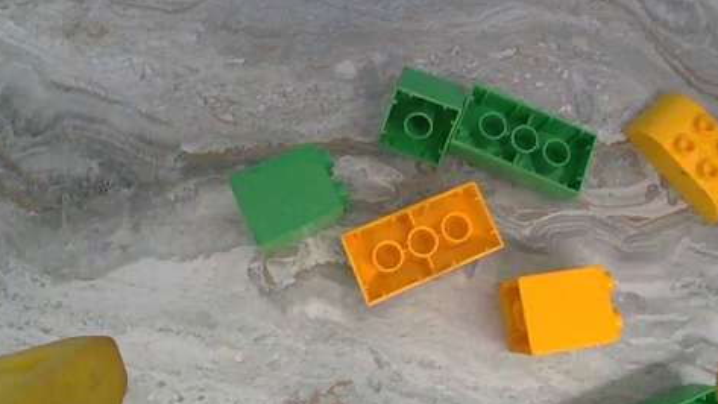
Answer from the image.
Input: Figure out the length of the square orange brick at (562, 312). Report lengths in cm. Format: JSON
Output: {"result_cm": 5.0}
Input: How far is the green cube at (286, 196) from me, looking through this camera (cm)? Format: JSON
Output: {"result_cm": 24.3}
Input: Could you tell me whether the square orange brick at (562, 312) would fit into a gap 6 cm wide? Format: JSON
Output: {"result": true}
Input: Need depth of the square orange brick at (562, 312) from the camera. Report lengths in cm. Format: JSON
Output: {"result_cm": 24.4}
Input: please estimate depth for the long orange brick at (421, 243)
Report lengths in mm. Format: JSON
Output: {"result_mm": 260}
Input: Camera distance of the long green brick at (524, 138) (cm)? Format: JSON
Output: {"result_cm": 28.1}
